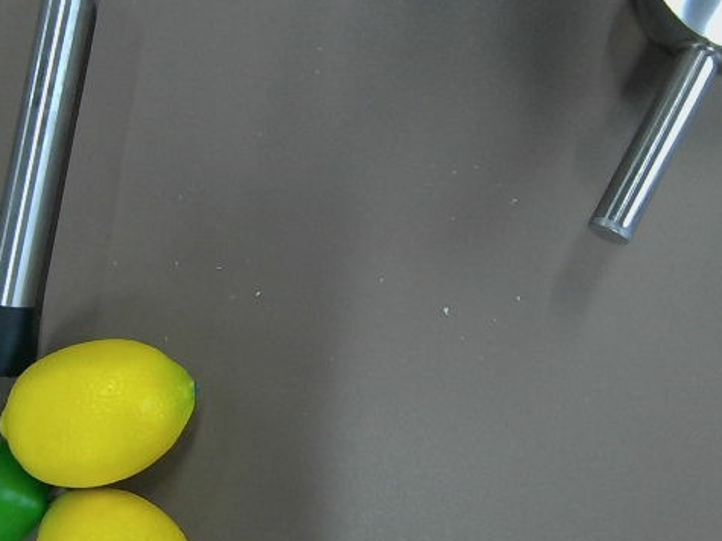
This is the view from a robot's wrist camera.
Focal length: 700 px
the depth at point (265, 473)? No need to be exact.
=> 368 millimeters
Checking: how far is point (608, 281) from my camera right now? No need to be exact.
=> 360 millimeters
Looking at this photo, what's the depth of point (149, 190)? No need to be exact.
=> 366 millimeters
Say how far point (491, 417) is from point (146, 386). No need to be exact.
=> 171 millimeters
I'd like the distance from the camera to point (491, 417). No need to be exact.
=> 364 millimeters
